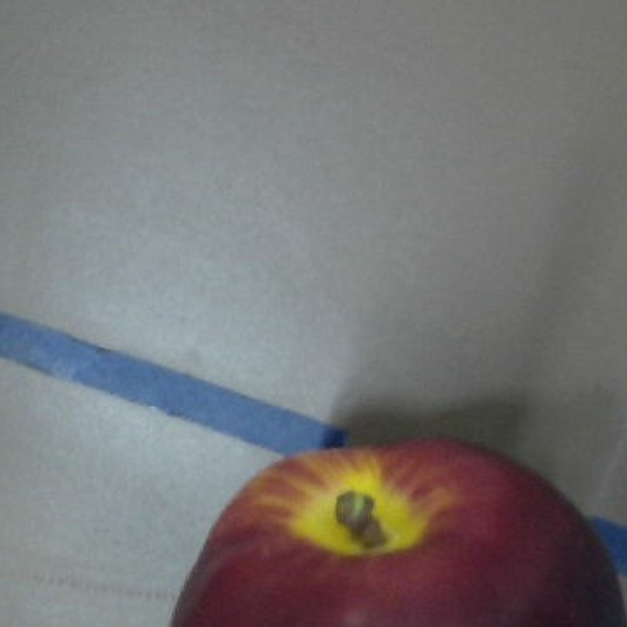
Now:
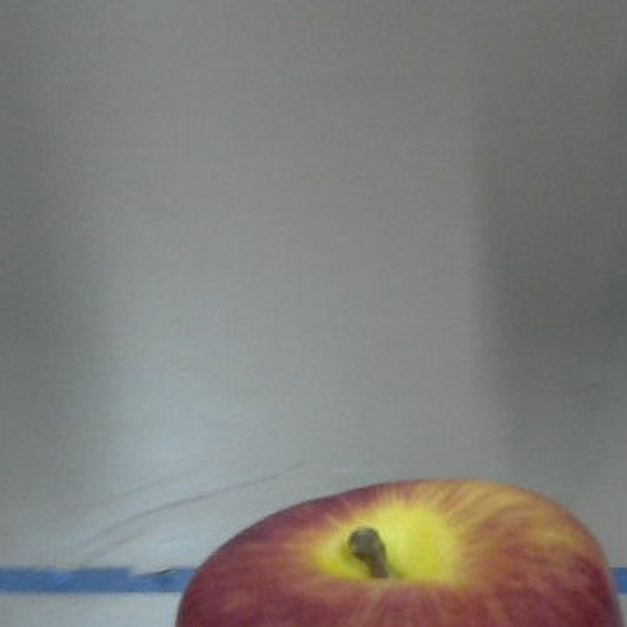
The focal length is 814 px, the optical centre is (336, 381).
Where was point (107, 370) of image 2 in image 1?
out of view
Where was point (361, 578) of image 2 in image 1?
moved
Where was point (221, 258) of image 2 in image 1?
out of view
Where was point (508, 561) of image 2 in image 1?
moved
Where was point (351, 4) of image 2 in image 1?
out of view
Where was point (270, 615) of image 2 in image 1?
moved
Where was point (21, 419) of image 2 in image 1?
out of view
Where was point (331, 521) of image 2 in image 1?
moved
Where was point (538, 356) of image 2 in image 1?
out of view
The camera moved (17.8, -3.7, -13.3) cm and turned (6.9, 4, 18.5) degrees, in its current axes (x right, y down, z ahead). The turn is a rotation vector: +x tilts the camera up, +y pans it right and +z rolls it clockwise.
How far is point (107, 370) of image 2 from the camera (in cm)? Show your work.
Match in image 1: out of view, so can't triangulate
Depth by eye: about 27.8 cm
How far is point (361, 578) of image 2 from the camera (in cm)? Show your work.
Match in image 1: it moved, so can't triangulate
Depth by eye: about 13.2 cm
